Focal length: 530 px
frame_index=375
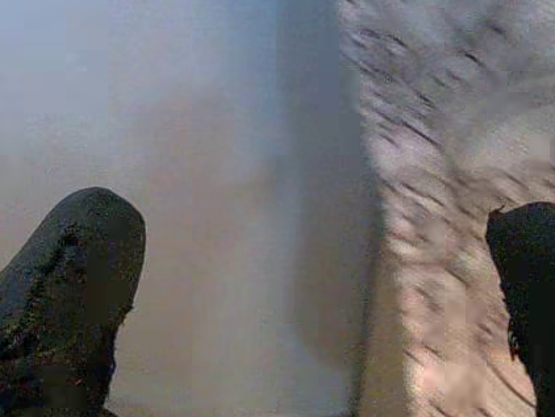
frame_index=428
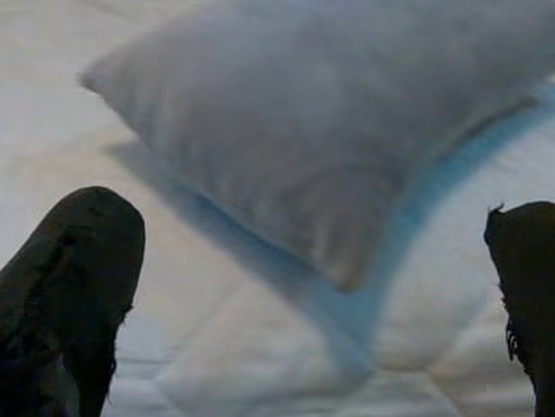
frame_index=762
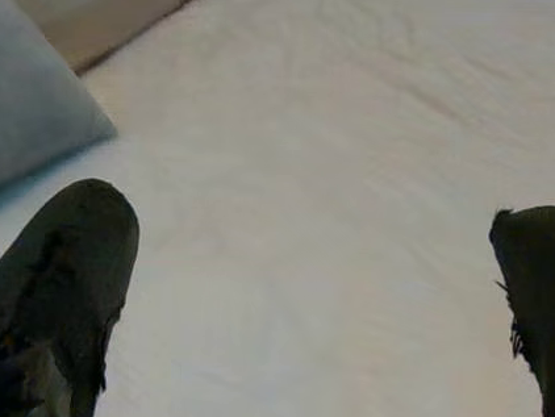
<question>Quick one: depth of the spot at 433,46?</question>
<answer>72.2 centimeters.</answer>
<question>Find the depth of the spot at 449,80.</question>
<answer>Roughly 63.2 centimeters from the viewpoint.</answer>
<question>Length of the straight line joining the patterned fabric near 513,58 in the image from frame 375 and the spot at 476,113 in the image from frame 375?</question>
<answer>Around 2.0 centimeters, point to point.</answer>
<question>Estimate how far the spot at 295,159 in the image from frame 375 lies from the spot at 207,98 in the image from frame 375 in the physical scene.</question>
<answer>Roughly 9.0 centimeters in a straight line.</answer>
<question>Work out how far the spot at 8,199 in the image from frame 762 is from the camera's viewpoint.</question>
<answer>It's about 46.7 centimeters away.</answer>
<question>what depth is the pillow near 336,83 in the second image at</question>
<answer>Roughly 32.2 centimeters.</answer>
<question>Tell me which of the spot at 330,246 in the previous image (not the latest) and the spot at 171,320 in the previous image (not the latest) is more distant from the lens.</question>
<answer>It would be the spot at 171,320 in the previous image (not the latest).</answer>
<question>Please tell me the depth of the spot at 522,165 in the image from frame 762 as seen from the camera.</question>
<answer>The camera is 48.3 centimeters from the spot at 522,165 in the image from frame 762.</answer>
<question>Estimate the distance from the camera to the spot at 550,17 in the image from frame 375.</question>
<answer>Roughly 14.0 centimeters.</answer>
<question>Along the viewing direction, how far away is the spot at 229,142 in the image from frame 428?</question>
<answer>Roughly 32.0 centimeters from the viewpoint.</answer>
